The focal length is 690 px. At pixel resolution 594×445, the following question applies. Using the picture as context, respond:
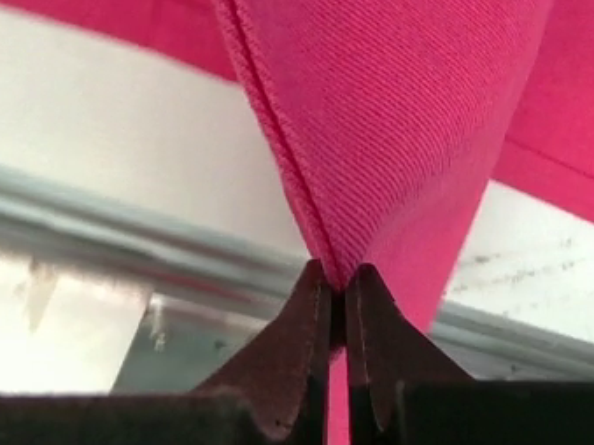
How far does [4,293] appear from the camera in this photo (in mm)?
323

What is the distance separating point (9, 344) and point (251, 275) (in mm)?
120

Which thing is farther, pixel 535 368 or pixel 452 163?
pixel 535 368

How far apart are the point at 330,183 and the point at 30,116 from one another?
0.179 metres

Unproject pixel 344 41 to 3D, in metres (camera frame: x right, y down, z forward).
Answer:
(0.011, -0.041, 0.151)

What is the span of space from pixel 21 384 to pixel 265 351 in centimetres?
30.1

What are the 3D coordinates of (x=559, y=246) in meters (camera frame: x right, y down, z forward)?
(0.130, 0.012, 0.335)

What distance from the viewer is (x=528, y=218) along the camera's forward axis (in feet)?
1.060

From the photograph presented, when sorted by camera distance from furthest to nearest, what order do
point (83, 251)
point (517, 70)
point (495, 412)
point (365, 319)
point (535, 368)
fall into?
point (535, 368) → point (83, 251) → point (517, 70) → point (365, 319) → point (495, 412)

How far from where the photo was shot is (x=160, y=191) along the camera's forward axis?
30.1 centimetres

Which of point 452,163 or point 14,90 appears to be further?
point 14,90

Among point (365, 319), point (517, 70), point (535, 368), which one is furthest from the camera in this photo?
point (535, 368)

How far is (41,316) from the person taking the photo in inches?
13.07

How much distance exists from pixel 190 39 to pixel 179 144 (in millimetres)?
48

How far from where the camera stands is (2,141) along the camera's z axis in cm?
28.2

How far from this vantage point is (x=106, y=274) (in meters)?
0.324

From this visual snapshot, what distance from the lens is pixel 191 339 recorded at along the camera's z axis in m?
0.341

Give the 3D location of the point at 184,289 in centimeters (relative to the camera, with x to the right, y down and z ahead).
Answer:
(-5.3, 3.1, 33.4)

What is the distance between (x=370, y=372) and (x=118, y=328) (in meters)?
0.272

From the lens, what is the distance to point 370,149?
0.478 feet

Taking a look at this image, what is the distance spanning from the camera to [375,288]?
0.124 meters

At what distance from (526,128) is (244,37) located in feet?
0.620

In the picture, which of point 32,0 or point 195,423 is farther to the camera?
point 32,0
